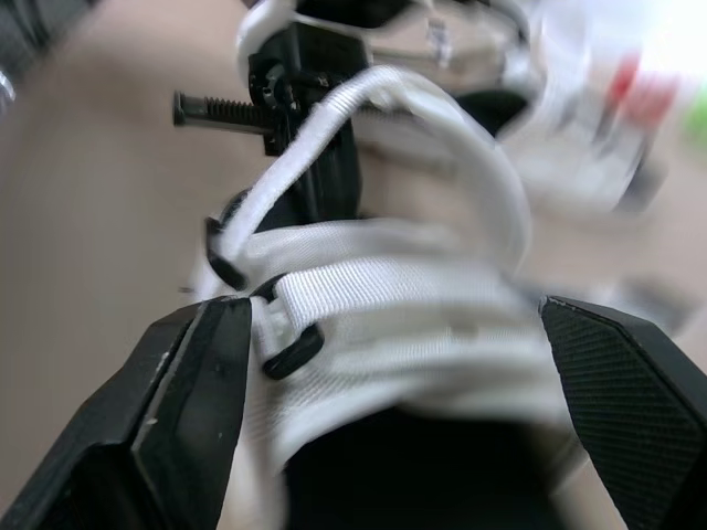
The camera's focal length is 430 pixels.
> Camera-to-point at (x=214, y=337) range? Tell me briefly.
2.9 inches, roughly.
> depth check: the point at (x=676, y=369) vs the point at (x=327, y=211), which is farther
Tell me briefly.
The point at (x=327, y=211) is farther.
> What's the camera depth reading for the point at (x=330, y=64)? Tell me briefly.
I'd say 7.3 inches.
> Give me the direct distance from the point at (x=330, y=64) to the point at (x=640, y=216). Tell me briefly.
Roughly 11.0 inches in a straight line.
